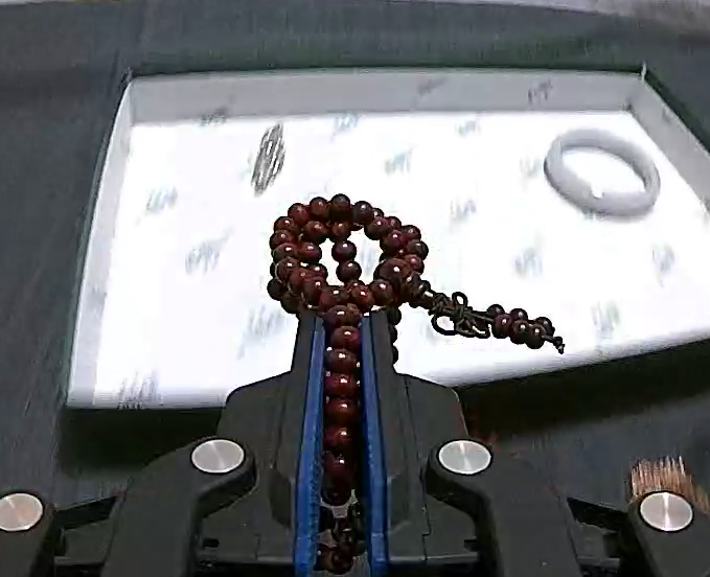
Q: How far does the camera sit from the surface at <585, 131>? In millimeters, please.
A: 360 millimeters
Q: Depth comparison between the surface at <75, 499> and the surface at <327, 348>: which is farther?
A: The surface at <75, 499>
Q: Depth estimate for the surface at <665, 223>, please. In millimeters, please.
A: 323 millimeters
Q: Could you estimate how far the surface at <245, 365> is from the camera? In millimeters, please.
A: 247 millimeters
